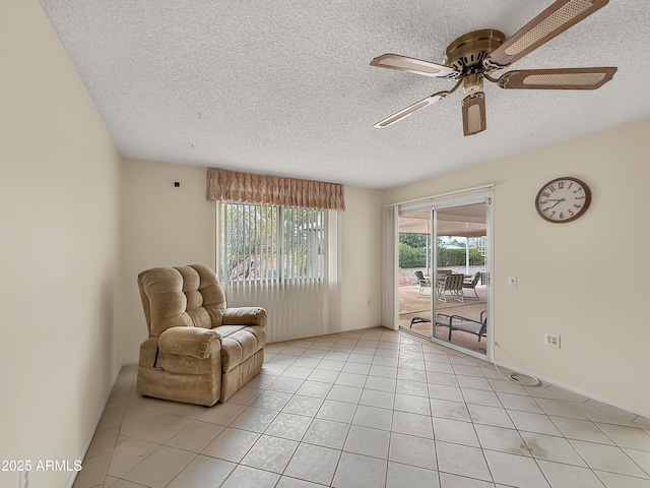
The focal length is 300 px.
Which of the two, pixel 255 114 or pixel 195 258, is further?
pixel 195 258

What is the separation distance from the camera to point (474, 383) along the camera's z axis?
9.64 ft

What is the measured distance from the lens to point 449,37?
1.46 m

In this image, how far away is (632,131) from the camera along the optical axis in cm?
242

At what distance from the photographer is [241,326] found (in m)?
3.23

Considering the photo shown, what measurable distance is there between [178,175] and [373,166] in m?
2.42

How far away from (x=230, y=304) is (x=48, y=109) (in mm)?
2937

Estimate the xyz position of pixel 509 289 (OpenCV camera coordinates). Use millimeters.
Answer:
(2055, 504, 3332)

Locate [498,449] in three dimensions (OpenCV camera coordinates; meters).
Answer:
(1.13, 1.34, 1.95)

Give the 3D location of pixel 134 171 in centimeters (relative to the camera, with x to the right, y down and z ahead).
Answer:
(-223, -85, 349)

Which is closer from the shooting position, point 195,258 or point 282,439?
point 282,439

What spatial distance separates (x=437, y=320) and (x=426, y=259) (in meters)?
0.92

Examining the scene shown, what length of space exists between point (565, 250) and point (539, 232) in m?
0.29

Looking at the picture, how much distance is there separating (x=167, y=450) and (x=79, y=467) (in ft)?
1.52

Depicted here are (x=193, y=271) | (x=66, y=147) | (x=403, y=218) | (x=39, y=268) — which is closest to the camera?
(x=39, y=268)

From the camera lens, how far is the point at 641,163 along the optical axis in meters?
2.37

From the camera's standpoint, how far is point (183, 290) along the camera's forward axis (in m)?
3.01

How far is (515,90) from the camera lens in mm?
1951

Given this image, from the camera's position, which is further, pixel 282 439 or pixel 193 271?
pixel 193 271

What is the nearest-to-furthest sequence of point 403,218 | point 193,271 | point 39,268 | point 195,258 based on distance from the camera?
point 39,268, point 193,271, point 195,258, point 403,218

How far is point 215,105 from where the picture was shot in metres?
2.16

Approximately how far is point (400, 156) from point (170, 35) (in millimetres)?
2438

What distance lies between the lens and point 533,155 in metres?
3.09
